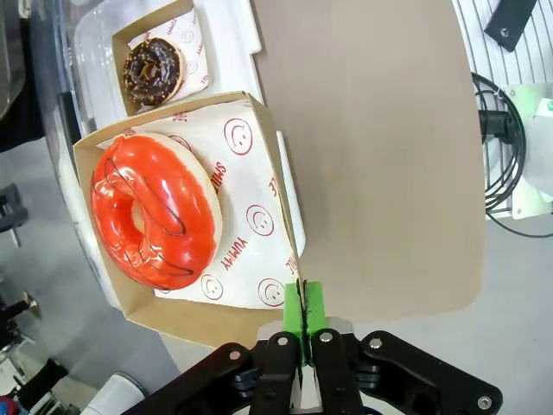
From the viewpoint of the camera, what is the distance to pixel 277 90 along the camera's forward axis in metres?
0.365

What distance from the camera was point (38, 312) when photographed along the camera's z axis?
2489 millimetres

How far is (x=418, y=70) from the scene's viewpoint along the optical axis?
330mm

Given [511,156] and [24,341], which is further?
[24,341]

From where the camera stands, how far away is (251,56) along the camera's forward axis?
13.81 inches

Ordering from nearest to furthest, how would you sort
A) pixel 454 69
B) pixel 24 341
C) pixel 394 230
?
pixel 454 69, pixel 394 230, pixel 24 341

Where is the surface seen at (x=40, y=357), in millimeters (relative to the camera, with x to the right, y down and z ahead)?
(-3017, 1878, 3010)

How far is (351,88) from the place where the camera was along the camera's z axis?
0.352 m

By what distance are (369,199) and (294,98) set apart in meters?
0.161

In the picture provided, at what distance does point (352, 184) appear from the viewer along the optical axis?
39.1cm

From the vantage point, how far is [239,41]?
0.340 metres

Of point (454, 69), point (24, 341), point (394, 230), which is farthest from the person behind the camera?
point (24, 341)

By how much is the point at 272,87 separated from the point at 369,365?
13.44 inches

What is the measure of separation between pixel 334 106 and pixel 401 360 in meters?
0.329

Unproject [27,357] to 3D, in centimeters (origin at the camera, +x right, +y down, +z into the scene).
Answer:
(-350.9, 206.8, 319.9)

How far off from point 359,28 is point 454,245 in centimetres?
31.9

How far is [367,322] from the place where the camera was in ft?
1.498

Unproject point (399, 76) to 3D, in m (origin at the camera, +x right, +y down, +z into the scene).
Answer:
(0.159, -0.169, 0.338)

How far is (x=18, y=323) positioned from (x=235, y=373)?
4468mm

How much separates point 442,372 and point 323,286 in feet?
1.217

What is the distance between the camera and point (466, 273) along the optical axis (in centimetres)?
40.5

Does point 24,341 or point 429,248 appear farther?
point 24,341
